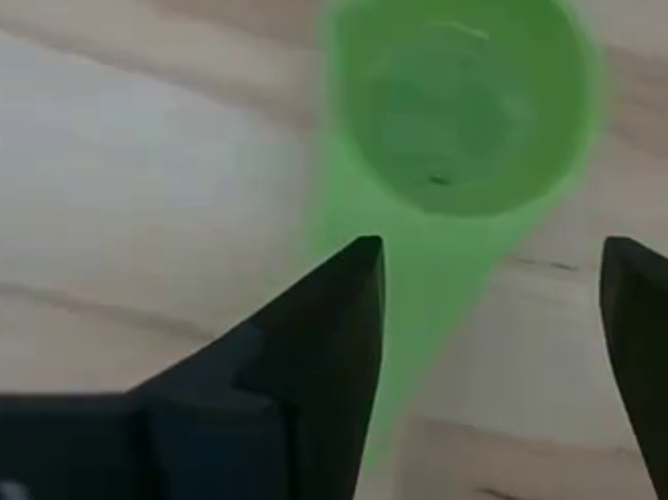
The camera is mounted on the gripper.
Query: What's the z-distance of the green cup from the camera? Tell me briefly.
Result: About 180 mm.
Query: Could you tell me how far to the left or right the green cup is from the fingers? Tell me briefly.
Result: Something like 15 mm left.
